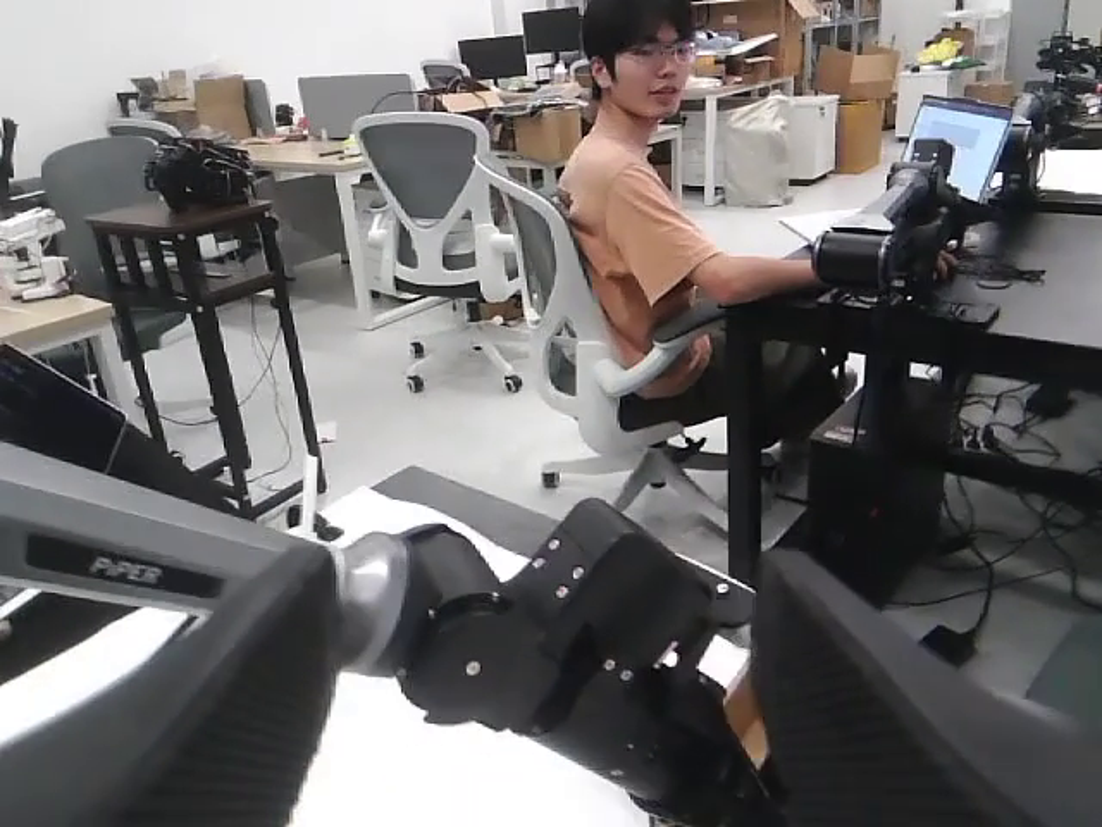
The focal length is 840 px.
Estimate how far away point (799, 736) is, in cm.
9.8
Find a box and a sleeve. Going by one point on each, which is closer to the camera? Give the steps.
Box: pixel (858, 119), depth ≈ 595.7 cm
Sleeve: pixel (660, 245), depth ≈ 154.0 cm
Compare the depths: 154.0 < 595.7
Closer: sleeve
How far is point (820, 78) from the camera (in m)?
6.036
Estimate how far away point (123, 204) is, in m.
2.651
